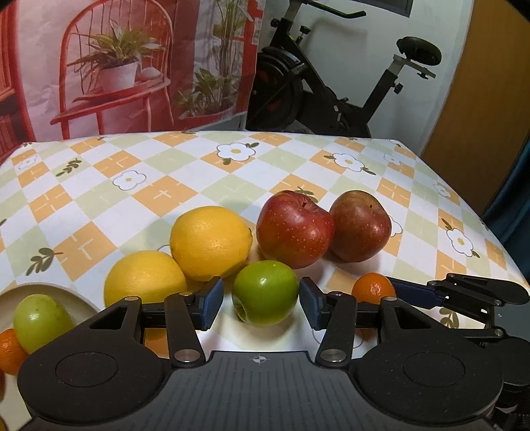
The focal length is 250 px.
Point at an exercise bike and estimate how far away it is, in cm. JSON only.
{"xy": [280, 100], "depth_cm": 120.3}
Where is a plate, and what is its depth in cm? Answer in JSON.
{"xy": [69, 298], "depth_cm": 13.3}
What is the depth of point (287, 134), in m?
0.42
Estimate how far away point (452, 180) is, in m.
0.65
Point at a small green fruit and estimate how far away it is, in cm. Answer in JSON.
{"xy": [265, 287], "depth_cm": 14.0}
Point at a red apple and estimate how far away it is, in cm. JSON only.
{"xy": [295, 231], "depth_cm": 17.6}
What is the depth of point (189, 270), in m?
0.17
